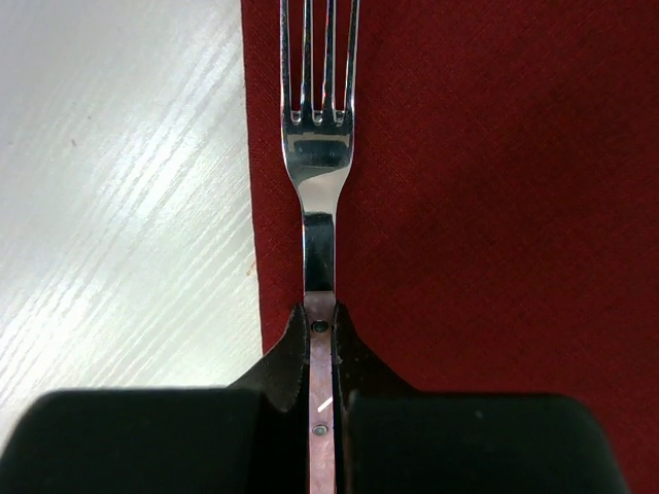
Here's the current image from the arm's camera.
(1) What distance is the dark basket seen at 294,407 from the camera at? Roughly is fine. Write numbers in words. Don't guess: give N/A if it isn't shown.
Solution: N/A
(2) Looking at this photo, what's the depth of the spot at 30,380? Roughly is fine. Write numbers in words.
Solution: Eight inches
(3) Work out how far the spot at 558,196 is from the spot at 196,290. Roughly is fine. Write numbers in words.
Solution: Six inches
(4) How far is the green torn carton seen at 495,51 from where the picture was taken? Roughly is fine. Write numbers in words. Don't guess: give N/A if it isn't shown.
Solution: N/A
